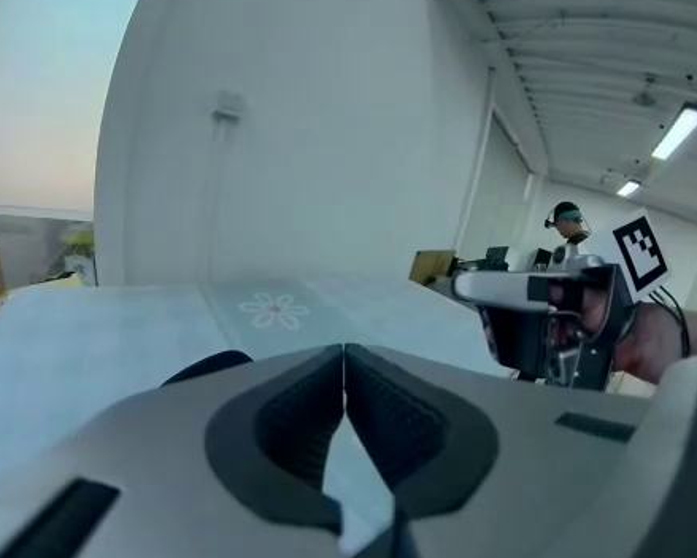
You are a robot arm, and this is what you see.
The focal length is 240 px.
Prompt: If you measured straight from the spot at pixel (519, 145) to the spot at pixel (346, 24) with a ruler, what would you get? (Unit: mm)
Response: My estimate is 3418 mm.

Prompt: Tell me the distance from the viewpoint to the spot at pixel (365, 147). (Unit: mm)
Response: Depth: 983 mm.

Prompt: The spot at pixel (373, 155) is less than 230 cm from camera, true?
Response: yes

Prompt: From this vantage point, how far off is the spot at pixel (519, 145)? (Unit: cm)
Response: Estimated at 272.9 cm.

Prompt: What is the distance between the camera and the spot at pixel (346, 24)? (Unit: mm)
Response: I'd say 634 mm.

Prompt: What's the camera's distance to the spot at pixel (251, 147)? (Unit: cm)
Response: The spot at pixel (251, 147) sits about 68.8 cm away.

